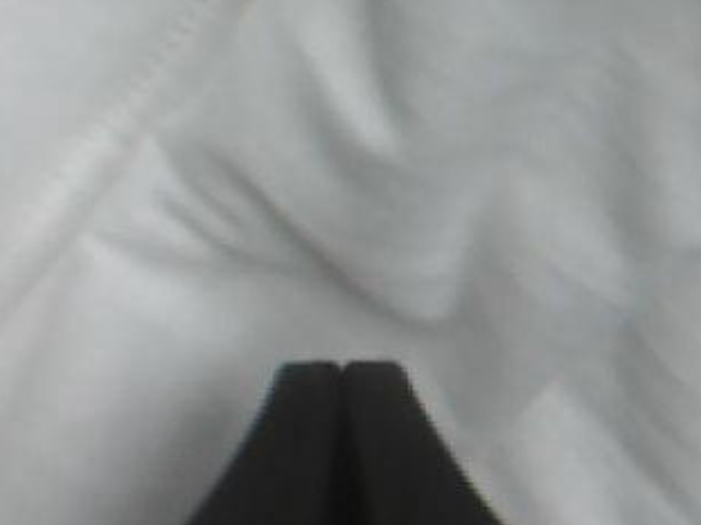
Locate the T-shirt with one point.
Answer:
(528, 3)

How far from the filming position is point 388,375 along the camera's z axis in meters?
0.11

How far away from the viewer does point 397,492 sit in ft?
0.30

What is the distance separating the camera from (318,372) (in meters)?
0.11

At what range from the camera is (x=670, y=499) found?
164mm

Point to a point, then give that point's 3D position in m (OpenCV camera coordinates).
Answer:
(341, 381), at (-0.001, 0.012, 0.111)

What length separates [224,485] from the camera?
92mm
